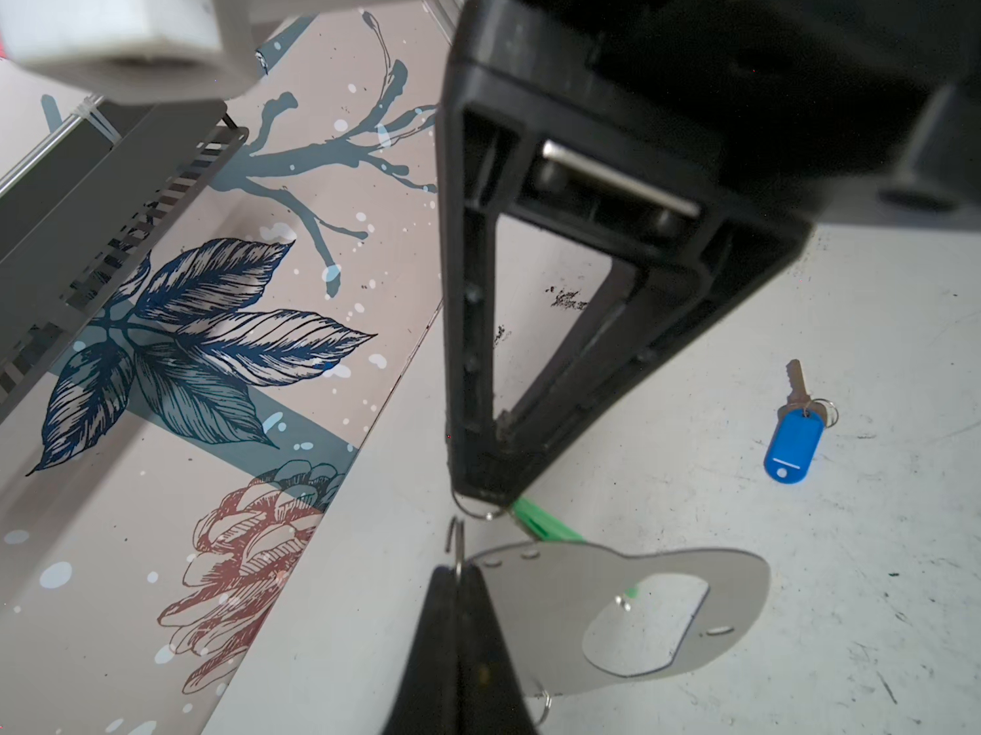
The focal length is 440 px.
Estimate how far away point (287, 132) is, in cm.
55.4
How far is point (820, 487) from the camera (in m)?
0.27
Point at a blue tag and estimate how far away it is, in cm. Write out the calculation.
Location: (799, 433)
Edge pixels: (779, 482), (806, 412)
Apparent span = √((806 - 779)² + (482 - 412)²) = 75 px
True span ≈ 4.6 cm
Distance = focal length · true span / apparent span = 440 · 4.6 / 75 = 27.0 cm
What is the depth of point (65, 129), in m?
0.38
